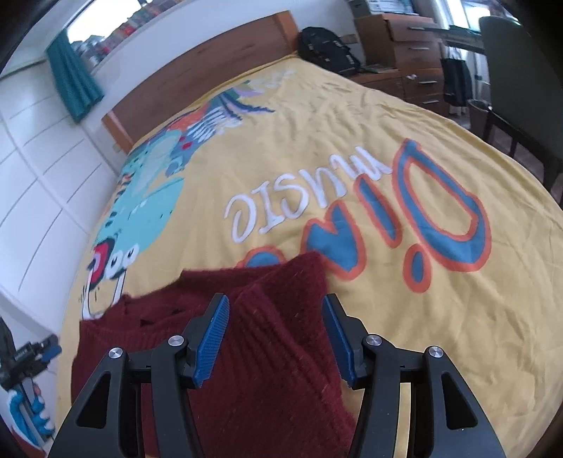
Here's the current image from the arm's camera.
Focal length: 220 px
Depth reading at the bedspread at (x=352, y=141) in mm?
375 mm
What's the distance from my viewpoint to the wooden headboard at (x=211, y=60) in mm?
1008 mm
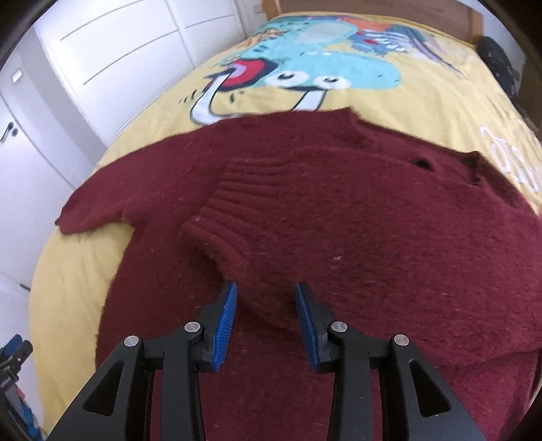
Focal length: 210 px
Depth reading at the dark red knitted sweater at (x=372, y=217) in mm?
138 mm
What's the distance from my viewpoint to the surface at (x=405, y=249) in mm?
122 mm
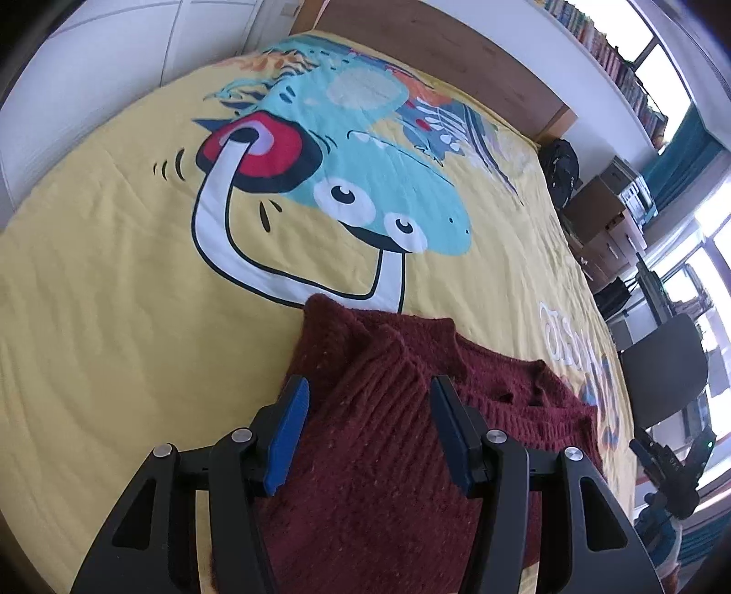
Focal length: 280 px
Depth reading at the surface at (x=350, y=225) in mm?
354 mm
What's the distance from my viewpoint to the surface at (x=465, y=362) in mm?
302 mm
